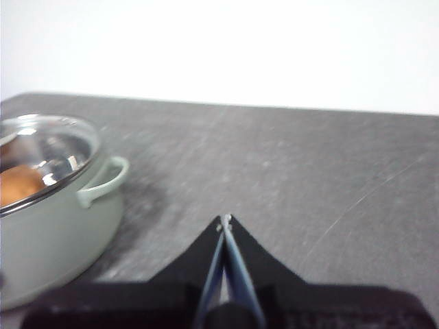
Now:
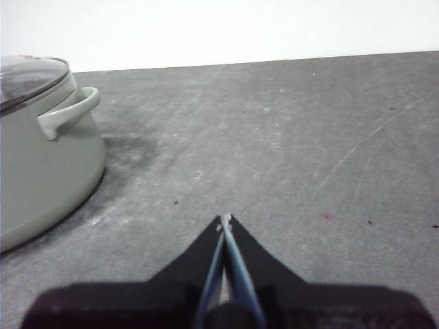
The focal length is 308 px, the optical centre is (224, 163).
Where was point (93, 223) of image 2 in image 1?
[110, 275]
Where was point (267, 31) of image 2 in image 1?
[271, 80]
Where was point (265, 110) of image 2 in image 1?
[264, 164]
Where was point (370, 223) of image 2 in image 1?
hidden
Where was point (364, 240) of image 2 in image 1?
hidden
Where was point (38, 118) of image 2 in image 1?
[77, 192]
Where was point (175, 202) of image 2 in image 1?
hidden
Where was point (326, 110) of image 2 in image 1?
[318, 172]
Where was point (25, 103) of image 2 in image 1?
[69, 181]
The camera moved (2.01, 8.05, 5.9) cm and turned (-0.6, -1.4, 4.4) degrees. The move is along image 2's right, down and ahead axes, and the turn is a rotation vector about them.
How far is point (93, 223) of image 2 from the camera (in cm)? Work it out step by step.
In image 1: (110, 275)
Lens distortion: small
Without the rotation = (110, 275) rotated by (0.6, 1.4, -4.4) degrees = (128, 278)
Disparity in y = 278 - 223 = 55 px
Pixels from centre = 278 - 163 = 115 px
Depth = (focal length * move down - pixels from centre * move ahead) / disparity = (308 * 8.05 - 115 * 5.9) / 55 = (2479.4 - 678.5) / 55 = 1800.9 / 55 = 32.7 cm
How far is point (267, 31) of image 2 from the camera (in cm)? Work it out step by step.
In image 1: (271, 80)
Lens distortion: small
Without the rotation = (271, 80) rotated by (0.6, 1.4, -4.4) degrees = (272, 73)
Disparity in y = 73 - 31 = 42 px
Pixels from centre = 73 - 163 = -90 px
Depth = (focal length * move down - pixels from centre * move ahead) / disparity = (308 * 8.05 - (-90) * 5.9) / 42 = (2479.4 - (-531)) / 42 = 3010.4 / 42 = 71.7 cm
